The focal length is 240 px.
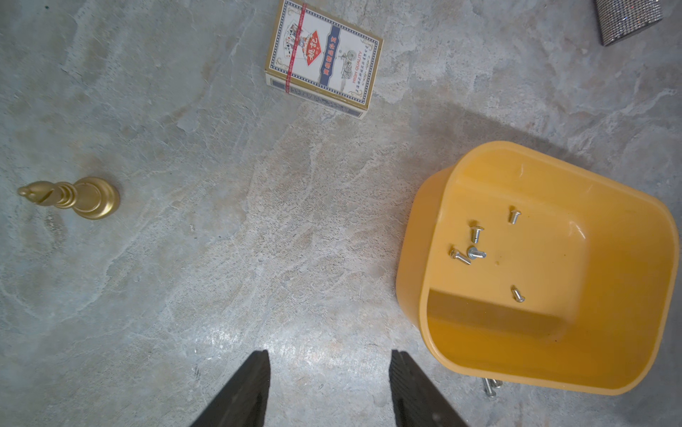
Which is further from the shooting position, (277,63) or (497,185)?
(497,185)

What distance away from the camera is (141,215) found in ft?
0.612

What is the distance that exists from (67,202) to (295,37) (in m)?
0.187

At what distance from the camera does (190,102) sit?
19.0 centimetres

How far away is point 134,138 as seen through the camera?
184 millimetres

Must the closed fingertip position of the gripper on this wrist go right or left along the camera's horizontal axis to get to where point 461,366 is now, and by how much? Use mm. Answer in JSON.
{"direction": "right", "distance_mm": 93}

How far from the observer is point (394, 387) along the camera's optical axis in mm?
88

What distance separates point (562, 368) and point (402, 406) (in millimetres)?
239

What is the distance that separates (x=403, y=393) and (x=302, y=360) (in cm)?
15.9

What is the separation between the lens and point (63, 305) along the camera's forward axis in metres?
0.179

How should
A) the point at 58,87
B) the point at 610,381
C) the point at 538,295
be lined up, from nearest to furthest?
the point at 58,87 → the point at 610,381 → the point at 538,295

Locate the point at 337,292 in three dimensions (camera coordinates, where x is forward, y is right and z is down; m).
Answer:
(0.219, 0.005, 0.059)

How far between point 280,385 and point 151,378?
10.3 centimetres

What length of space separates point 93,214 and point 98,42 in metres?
0.120

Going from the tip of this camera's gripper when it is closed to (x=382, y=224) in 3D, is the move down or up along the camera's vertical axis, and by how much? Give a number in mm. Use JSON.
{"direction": "up", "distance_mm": 50}

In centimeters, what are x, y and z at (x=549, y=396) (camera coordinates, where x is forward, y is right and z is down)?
(27.1, 24.9, 18.3)

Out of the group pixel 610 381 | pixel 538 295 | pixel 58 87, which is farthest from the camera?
pixel 538 295

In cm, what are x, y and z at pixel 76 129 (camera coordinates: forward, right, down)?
(17.6, -18.9, -6.6)

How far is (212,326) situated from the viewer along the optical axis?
20.0 centimetres

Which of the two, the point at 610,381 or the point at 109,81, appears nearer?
the point at 109,81

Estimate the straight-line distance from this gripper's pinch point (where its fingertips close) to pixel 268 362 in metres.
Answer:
0.025

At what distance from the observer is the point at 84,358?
0.183m

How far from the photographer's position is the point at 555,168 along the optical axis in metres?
0.184

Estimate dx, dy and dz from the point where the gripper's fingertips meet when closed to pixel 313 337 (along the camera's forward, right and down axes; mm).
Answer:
(121, -17, 46)

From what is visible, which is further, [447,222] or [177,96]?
[447,222]

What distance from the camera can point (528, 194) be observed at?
23.9 centimetres

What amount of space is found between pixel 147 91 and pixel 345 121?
15.7 cm
